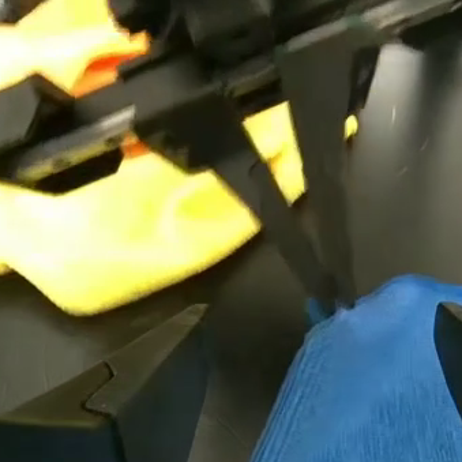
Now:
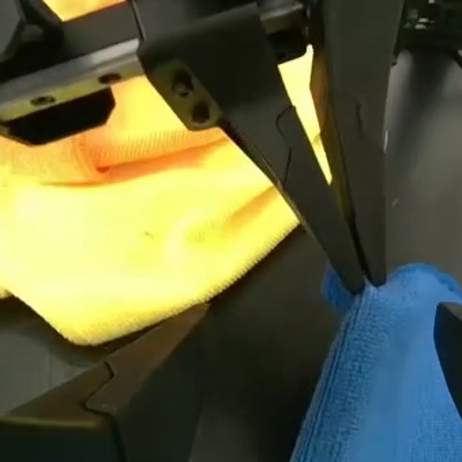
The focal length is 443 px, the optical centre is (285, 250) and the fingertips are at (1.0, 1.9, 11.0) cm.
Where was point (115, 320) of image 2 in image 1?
[113, 293]
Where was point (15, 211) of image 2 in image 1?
[20, 196]
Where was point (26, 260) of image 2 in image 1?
[28, 238]
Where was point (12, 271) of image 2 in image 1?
[15, 248]
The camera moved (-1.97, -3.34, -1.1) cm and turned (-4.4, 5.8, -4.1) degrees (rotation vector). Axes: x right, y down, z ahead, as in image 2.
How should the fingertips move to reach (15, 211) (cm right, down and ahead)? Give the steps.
Match in image 1: (20, 196)
Lens distortion: small
Corrected for the turn = (20, 196) rotated by (4.4, -5.8, 4.1) degrees = (-43, 134)
Disparity in y = 134 - 211 = -77 px
Pixels from centre = 134 - 250 = -116 px
Depth = (focal length × move down - pixels from centre × move ahead) / disparity = (443 × (-3.34) - (-116) × (-1.1)) / (-77) = (-1479.62 - 127.6) / (-77) = -1607.22 / (-77) = 20.9 cm
Right of the camera ≈ -12.9 cm
Down from the camera ≈ -1.8 cm
Offset = (right, down, depth) - fingertips = (-12.9, -1.8, 20.9) - (1.0, 1.9, 11.0) = (-13.9, -3.7, 9.9) cm
Between the fingers? no
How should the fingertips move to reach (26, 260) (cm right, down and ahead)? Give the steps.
Match in image 1: (28, 238)
Lens distortion: small
Corrected for the turn = (28, 238) rotated by (4.4, -5.8, 4.1) degrees = (-35, 180)
Disparity in y = 180 - 260 = -80 px
Pixels from centre = 180 - 250 = -70 px
Depth = (focal length × move down - pixels from centre × move ahead) / disparity = (443 × (-3.34) - (-70) × (-1.1)) / (-80) = (-1479.62 - 77) / (-80) = -1556.62 / (-80) = 19.5 cm
Right of the camera = (x - centre x) × depth / focal length = (26 - 285) × 19.5 / 443 = -11.4 cm
Down from the camera = (y - centre y) × depth / focal length = (260 - 250) × 19.5 / 443 = 0.4 cm
Offset = (right, down, depth) - fingertips = (-11.4, 0.4, 19.5) - (1.0, 1.9, 11.0) = (-12.4, -1.5, 8.5) cm
Between the fingers? no
